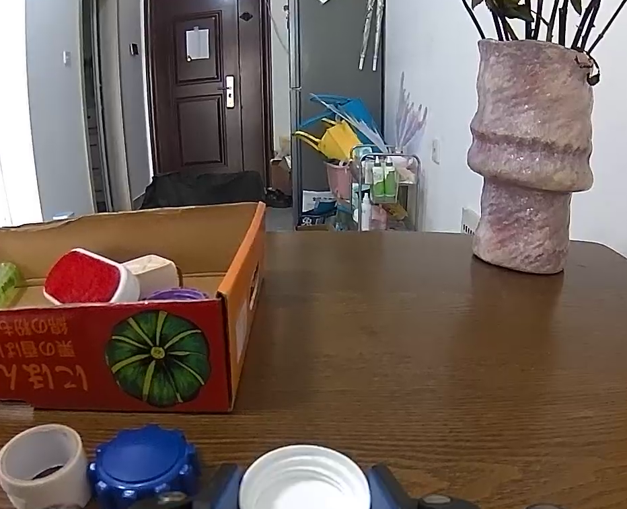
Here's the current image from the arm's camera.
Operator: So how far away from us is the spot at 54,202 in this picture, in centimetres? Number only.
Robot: 278.2
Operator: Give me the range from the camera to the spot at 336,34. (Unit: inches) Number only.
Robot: 111.1
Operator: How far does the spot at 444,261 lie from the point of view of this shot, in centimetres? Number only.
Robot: 52.4
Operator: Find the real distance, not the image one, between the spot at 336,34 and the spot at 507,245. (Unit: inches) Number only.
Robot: 105.4
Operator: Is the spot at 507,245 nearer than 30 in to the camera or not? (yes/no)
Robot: Yes
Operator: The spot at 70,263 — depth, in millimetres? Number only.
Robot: 402
